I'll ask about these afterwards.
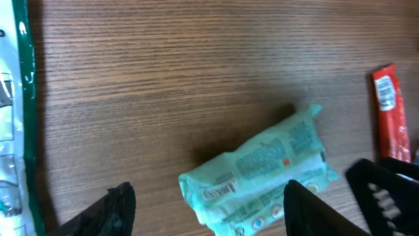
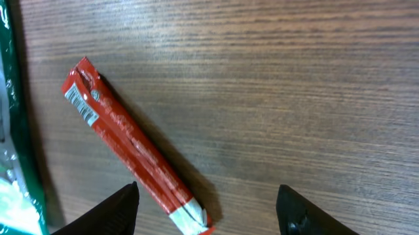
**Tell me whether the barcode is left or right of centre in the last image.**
left

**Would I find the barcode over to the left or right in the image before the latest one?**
right

